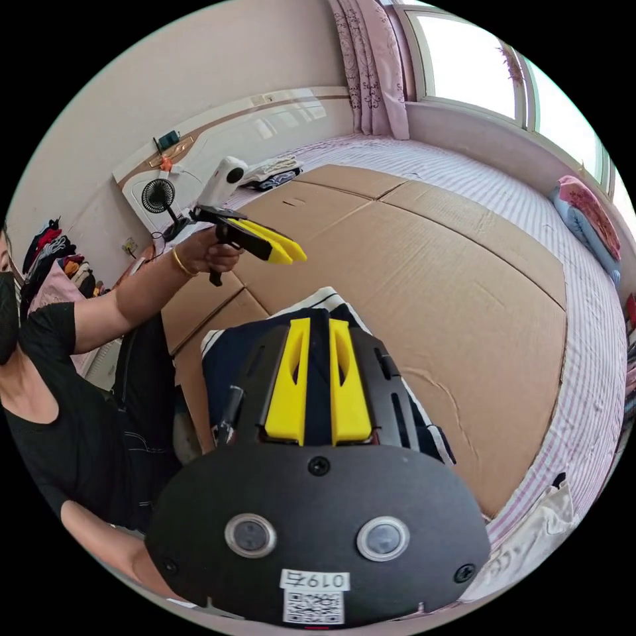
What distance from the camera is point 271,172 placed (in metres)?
1.035

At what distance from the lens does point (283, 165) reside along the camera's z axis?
1.024 metres

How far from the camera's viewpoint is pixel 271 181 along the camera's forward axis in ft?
3.562
